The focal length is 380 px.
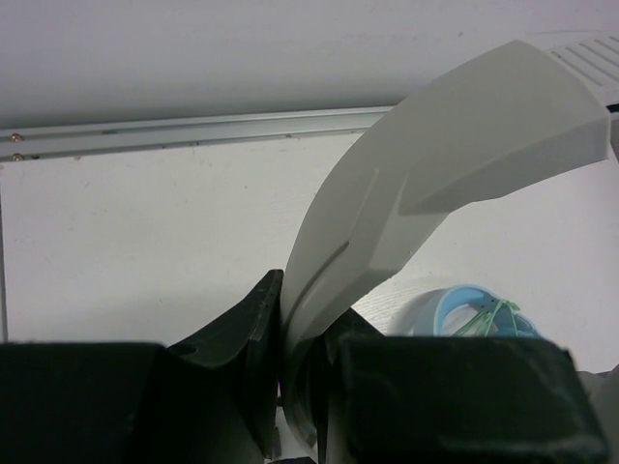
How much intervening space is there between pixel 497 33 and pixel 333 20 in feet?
0.931

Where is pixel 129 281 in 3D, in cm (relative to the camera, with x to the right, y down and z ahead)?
(-23.7, 5.8, 48.7)

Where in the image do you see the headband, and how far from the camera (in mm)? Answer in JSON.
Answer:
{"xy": [387, 221], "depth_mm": 72}

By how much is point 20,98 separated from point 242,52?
298mm

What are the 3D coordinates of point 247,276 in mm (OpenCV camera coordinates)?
(-91, 55, 527)

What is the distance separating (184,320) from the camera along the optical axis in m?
0.492

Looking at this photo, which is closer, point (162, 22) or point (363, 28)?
point (162, 22)

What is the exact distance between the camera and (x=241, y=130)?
1.965 feet

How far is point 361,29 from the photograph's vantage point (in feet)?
1.696

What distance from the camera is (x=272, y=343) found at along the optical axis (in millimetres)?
97

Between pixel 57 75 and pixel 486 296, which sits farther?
pixel 486 296

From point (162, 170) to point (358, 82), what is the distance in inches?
13.69

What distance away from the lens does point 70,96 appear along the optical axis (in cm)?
50.9

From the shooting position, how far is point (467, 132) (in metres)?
0.066

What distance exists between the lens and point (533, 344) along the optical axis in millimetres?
35

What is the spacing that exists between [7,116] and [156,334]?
1.212 ft

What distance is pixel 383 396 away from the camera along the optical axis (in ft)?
0.102

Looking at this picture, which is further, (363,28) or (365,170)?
(363,28)
